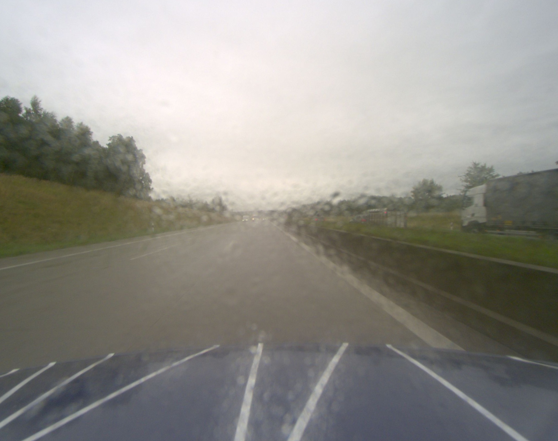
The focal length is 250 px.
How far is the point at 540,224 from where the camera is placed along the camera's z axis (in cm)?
1467

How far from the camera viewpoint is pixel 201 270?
306 inches

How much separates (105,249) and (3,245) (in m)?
6.01

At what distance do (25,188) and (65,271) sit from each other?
80.2 feet

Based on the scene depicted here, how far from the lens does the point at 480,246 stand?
19.7ft

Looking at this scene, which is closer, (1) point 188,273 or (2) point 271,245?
(1) point 188,273

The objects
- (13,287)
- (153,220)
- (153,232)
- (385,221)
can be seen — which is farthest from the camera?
(153,220)

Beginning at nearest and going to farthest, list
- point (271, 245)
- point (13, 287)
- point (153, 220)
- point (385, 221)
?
point (13, 287)
point (271, 245)
point (385, 221)
point (153, 220)

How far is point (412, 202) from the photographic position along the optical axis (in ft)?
221

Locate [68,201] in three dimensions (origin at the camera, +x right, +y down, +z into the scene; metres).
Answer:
(-23.32, -2.10, 25.78)

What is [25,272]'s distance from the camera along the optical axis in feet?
26.1

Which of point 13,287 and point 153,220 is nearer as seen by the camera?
point 13,287

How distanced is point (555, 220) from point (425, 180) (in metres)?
59.0

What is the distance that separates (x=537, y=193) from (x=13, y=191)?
127ft

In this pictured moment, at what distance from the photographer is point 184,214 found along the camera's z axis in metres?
59.4

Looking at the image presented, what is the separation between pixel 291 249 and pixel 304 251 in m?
0.89

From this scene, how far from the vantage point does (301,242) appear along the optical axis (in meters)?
14.5

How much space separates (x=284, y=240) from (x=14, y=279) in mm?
12243

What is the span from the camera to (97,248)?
1442 cm

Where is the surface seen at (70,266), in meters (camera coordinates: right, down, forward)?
(-7.99, 1.75, 8.95)

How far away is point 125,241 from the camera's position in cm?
1884

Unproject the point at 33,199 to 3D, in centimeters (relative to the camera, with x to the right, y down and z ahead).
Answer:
(-2297, -192, 2158)

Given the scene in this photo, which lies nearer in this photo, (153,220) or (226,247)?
(226,247)
